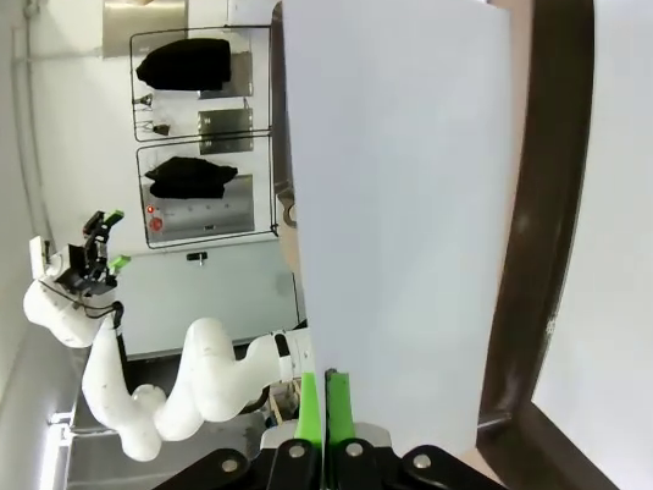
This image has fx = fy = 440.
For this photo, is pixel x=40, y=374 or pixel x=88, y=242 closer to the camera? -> pixel x=88, y=242
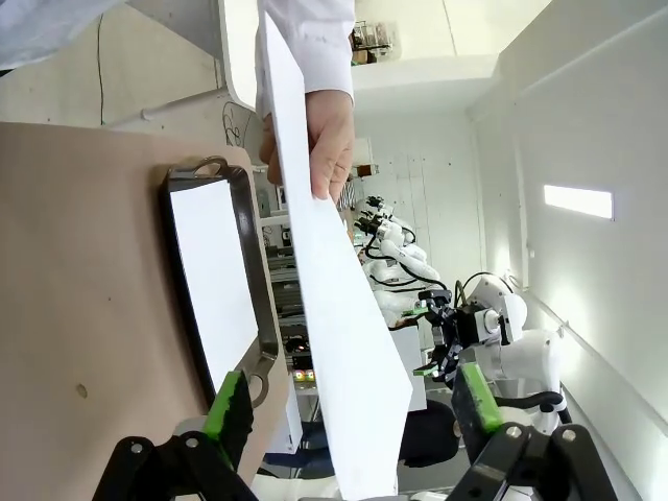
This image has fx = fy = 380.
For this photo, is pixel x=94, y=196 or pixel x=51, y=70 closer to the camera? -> pixel x=94, y=196
